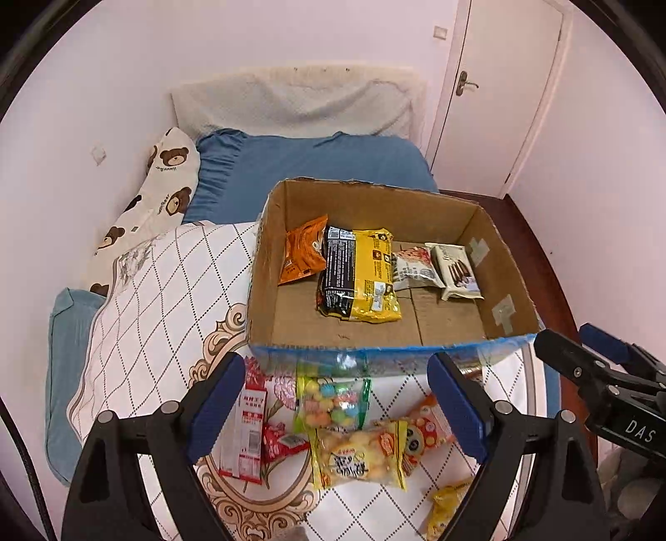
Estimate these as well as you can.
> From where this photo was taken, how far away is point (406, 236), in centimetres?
43.2 cm
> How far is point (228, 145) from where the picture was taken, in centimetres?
122.4 cm
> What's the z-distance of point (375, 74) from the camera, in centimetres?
105.5 cm
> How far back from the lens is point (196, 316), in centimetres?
33.4 cm
